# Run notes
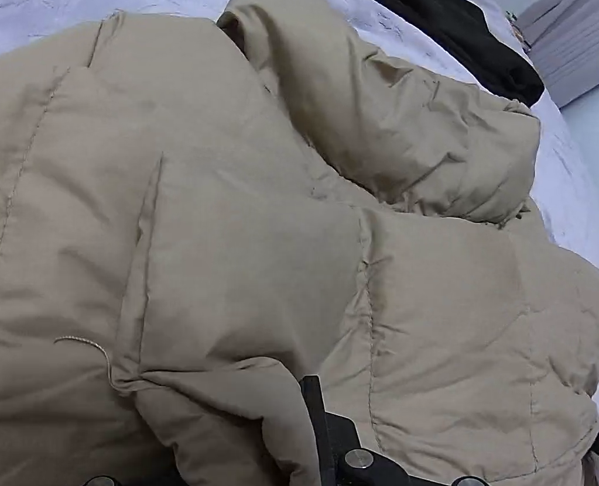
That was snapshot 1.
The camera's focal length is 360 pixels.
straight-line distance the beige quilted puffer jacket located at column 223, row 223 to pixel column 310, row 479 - 6.6 centimetres
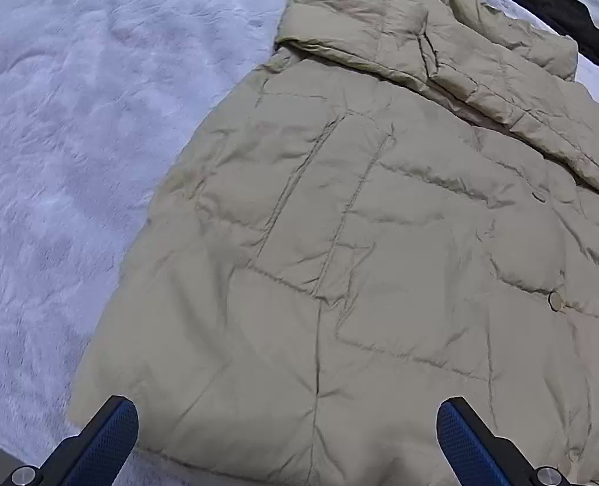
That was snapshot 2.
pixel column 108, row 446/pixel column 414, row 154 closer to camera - Pixel column 108, row 446
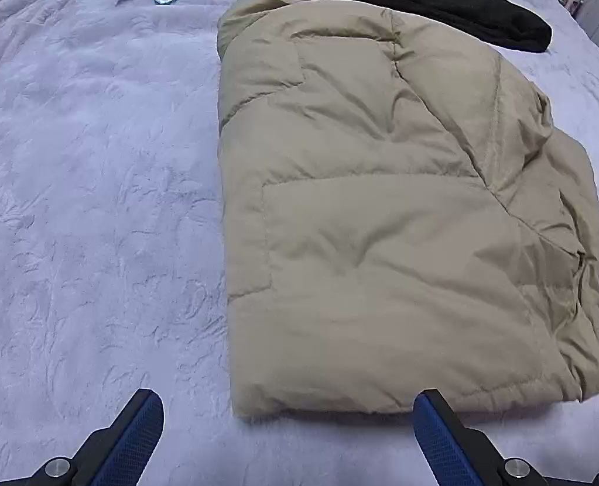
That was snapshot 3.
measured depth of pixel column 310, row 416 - 22.3 centimetres
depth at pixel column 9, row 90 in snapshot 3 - 34.8 centimetres
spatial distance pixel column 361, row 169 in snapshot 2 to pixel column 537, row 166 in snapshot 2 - 20.7 centimetres
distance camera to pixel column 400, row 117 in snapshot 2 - 28.0 centimetres
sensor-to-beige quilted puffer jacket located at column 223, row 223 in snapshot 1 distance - 9.5 centimetres
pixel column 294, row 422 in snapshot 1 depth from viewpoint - 7.0 centimetres
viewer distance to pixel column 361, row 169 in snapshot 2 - 23.8 centimetres
